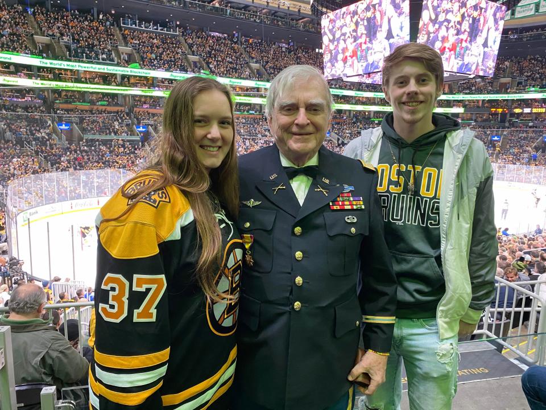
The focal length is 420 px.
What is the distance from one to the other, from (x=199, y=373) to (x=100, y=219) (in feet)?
2.09

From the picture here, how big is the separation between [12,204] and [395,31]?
50.0 feet

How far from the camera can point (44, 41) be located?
2508 cm

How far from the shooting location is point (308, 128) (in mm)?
1605

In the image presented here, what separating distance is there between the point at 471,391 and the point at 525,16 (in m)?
40.9

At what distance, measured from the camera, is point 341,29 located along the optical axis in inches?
768

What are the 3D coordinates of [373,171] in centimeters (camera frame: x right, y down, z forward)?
(43, -14, 181)

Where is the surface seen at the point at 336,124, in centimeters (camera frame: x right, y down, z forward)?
(541, -686, 3569)

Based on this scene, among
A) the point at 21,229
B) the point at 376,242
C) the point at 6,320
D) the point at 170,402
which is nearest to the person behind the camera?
the point at 170,402

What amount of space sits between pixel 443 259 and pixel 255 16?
3286cm

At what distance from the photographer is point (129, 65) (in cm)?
2548

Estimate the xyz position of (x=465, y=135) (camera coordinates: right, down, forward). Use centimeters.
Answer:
(89, -32, 192)

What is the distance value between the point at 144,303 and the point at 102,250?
0.21 meters

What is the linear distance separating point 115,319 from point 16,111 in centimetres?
2417

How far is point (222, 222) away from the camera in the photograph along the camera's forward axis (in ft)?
4.99

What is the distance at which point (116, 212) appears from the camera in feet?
4.14

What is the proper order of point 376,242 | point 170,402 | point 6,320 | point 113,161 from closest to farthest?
point 170,402
point 376,242
point 6,320
point 113,161

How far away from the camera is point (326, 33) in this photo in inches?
805

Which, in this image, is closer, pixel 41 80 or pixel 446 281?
pixel 446 281

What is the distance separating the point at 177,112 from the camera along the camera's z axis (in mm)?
1444

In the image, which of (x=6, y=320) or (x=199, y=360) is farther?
(x=6, y=320)

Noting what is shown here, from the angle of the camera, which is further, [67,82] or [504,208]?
[67,82]

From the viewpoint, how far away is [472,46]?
62.4 ft
